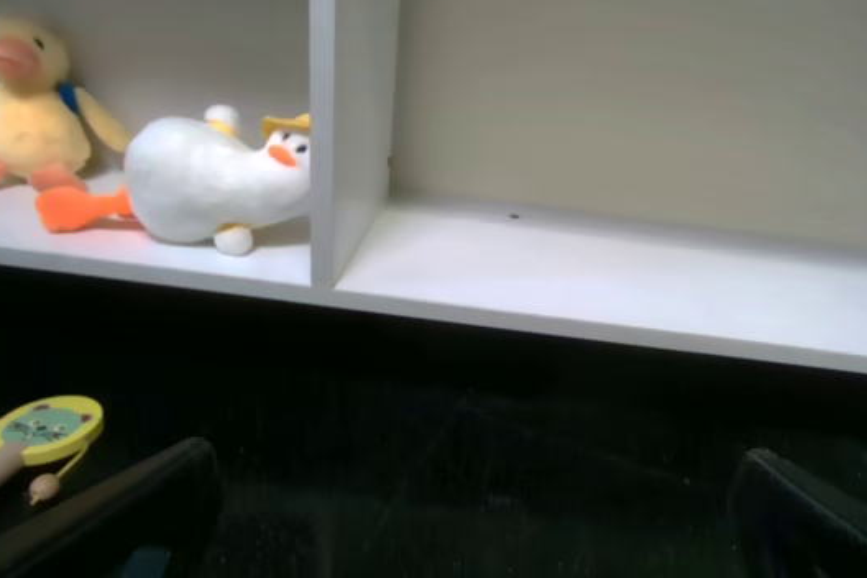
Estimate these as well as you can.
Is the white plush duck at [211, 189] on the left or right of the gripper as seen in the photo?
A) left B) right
A
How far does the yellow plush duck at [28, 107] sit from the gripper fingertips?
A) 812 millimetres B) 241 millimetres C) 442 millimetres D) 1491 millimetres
C
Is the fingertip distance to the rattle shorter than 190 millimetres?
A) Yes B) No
B
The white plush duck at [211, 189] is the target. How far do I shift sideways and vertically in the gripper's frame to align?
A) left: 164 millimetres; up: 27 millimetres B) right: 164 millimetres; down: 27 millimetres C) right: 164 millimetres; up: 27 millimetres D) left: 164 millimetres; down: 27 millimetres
D
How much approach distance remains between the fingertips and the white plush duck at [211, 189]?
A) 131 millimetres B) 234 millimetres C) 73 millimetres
B
